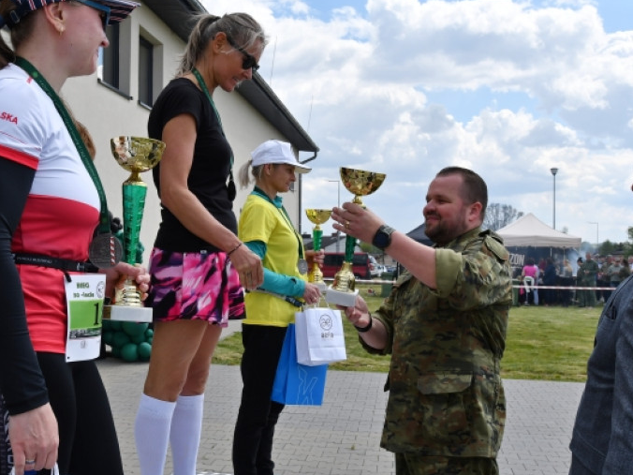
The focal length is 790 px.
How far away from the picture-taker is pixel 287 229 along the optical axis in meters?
4.30

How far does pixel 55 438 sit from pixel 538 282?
1237 inches

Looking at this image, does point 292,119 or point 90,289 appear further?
point 292,119

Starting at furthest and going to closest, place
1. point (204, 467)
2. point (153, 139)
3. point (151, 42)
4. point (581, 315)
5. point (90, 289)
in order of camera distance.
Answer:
point (581, 315)
point (151, 42)
point (204, 467)
point (153, 139)
point (90, 289)

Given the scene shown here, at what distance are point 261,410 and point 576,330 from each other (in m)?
17.4

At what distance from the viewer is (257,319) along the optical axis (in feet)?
13.5

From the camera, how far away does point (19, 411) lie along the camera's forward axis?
1645mm

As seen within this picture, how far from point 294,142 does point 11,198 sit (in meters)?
30.3

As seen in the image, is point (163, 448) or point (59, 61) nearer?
point (59, 61)

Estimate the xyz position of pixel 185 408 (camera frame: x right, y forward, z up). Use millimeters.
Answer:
(-572, 3411, -750)

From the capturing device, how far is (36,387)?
65.5 inches

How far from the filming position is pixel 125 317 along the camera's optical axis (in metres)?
2.42

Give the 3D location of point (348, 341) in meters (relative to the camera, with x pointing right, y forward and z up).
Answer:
(0.68, 16.81, -2.21)

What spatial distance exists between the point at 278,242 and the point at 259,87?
1765 cm

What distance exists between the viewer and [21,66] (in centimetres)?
193

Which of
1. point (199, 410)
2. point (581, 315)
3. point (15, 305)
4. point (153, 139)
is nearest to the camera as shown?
point (15, 305)

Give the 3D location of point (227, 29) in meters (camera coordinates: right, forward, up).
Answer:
(-0.37, 3.25, 0.86)

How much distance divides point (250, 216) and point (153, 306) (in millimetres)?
1178

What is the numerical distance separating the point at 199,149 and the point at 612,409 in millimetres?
1899

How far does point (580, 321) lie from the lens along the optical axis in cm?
2273

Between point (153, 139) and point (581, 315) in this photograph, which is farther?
point (581, 315)

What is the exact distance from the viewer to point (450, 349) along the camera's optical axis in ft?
9.52

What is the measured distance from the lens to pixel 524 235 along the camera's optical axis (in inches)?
1280
